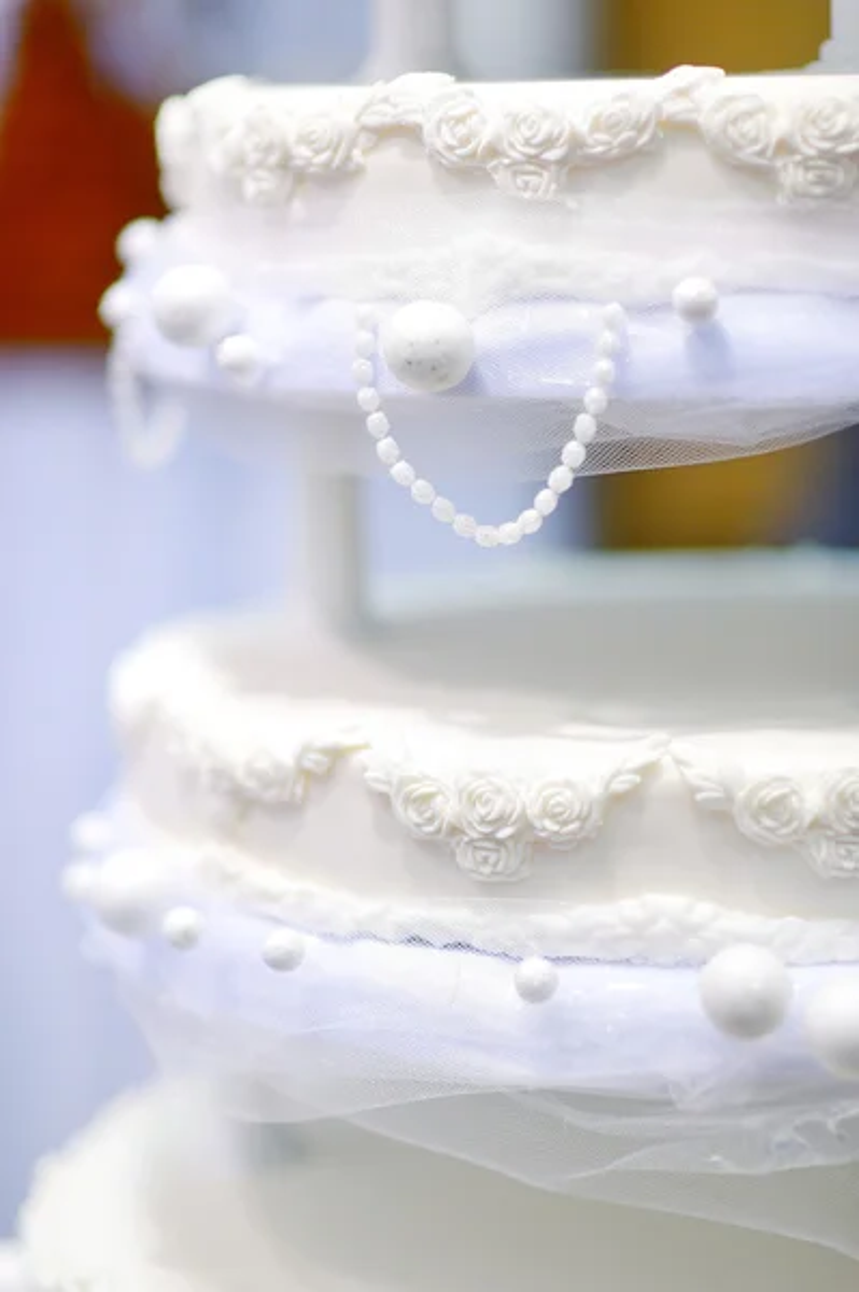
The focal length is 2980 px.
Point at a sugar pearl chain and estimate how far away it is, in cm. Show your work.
Location: (556, 474)
Opposite edges: (371, 438), (597, 427)
Apparent span = √((597 - 371)² + (438 - 427)²) = 226 px
Actual span ≈ 5.0 cm
Depth = focal length × actual span / apparent span = 2980 × 5.0 / 226 = 65.9 cm
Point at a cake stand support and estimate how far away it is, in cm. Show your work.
Location: (330, 552)
Opposite edges: (326, 474), (332, 627)
Apparent span = √((332 - 326)² + (627 - 474)²) = 153 px
Actual span ≈ 4.0 cm
Depth = focal length × actual span / apparent span = 2980 × 4.0 / 153 = 77.9 cm
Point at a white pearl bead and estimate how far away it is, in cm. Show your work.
Location: (745, 991)
Opposite edges: (724, 950), (767, 1034)
Apparent span = √((767 - 724)² + (1034 - 950)²) = 94 px
Actual span ≈ 2.0 cm
Depth = focal length × actual span / apparent span = 2980 × 2.0 / 94 = 63.4 cm
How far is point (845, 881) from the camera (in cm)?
65.1
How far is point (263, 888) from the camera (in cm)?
69.5
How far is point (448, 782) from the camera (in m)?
0.667
